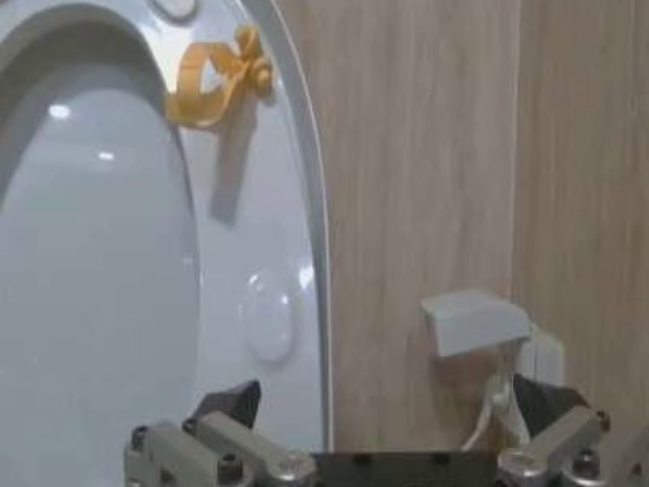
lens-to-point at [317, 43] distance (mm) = 692
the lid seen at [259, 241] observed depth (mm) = 368
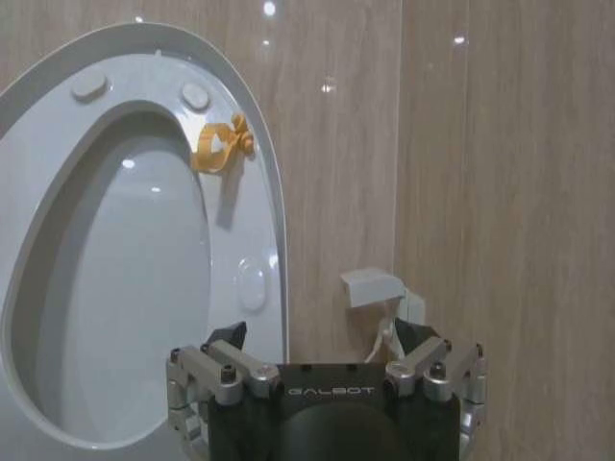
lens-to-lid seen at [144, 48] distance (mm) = 445
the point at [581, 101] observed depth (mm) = 356
